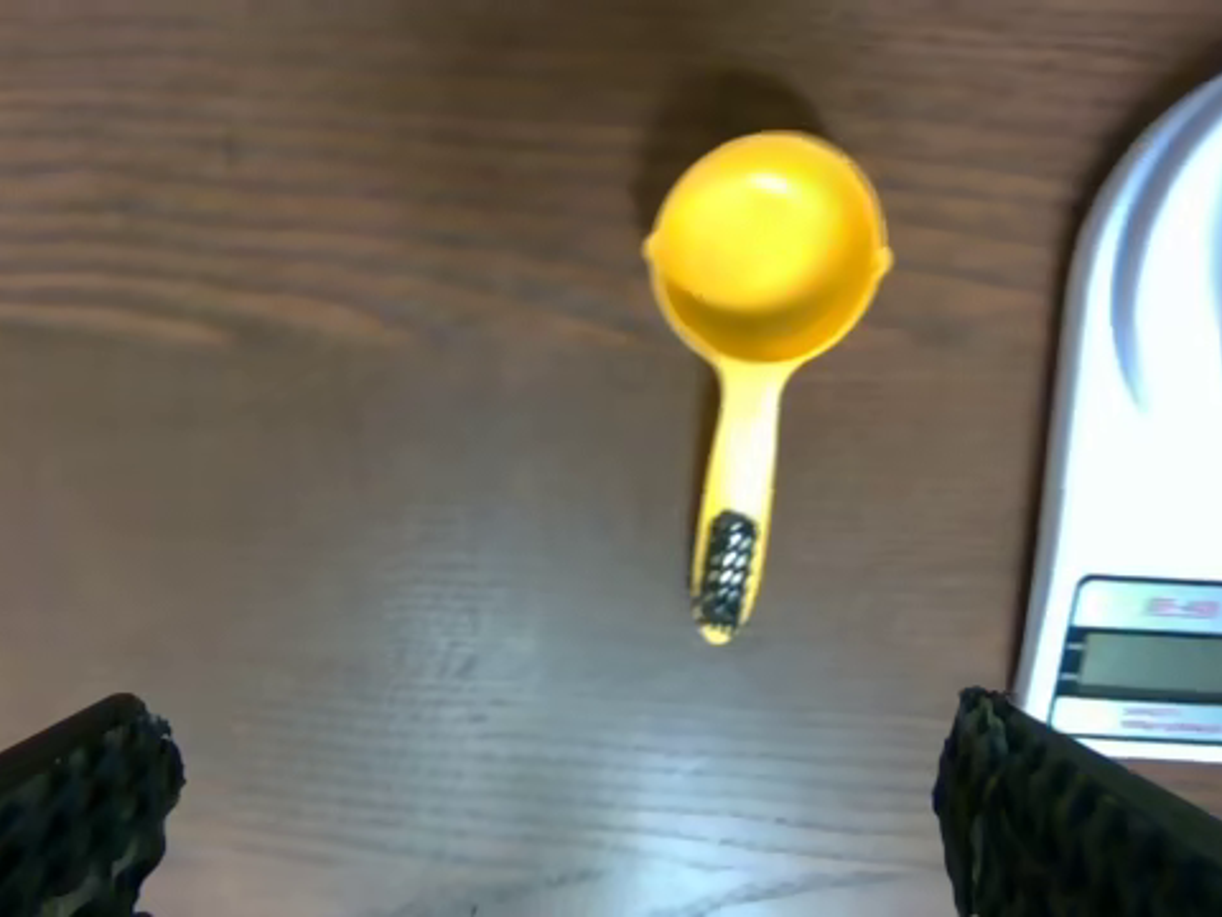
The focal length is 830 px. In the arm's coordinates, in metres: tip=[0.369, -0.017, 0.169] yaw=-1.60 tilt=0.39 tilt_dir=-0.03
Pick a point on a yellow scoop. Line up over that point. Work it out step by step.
Yellow scoop: at (770, 255)
Where the gripper would land: (560, 524)
Offset right in the picture ≈ 0.065 m
Offset up in the picture ≈ 0.086 m
Picture right, in the arm's axes = (cos(yaw), sin(yaw)) = (cos(-1.60), sin(-1.60)) = (-0.029, -1.000)
Picture up, in the arm's axes = (-sin(yaw), cos(yaw)) = (1.000, -0.029)
Move = offset right * picture right + offset up * picture up = 0.065 * (-0.029, -1.000) + 0.086 * (1.000, -0.029) = (0.084, -0.067) m
Goal = tip + move = (0.369, -0.017) + (0.084, -0.067) = (0.453, -0.084) m
Distance to move = sqrt(0.084^2 + (-0.067)^2) = 0.107 m
Lined up already (within 0.02 m)? 0.107 >= 0.02, so no
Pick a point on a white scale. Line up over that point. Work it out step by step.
White scale: at (1200, 612)
Where the gripper would land: (560, 524)
Offset right in the picture ≈ 0.198 m
Offset up in the picture ≈ -0.023 m
Picture right, in the arm's axes = (cos(yaw), sin(yaw)) = (cos(-1.60), sin(-1.60)) = (-0.029, -1.000)
Picture up, in the arm's axes = (-sin(yaw), cos(yaw)) = (1.000, -0.029)
Move = offset right * picture right + offset up * picture up = 0.198 * (-0.029, -1.000) + (-0.023) * (1.000, -0.029) = (-0.029, -0.197) m
Goal = tip + move = (0.369, -0.017) + (-0.029, -0.197) = (0.340, -0.214) m
Distance to move = sqrt((-0.029)^2 + (-0.197)^2) = 0.199 m
Lined up already (within 0.02 m)? 0.199 >= 0.02, so no
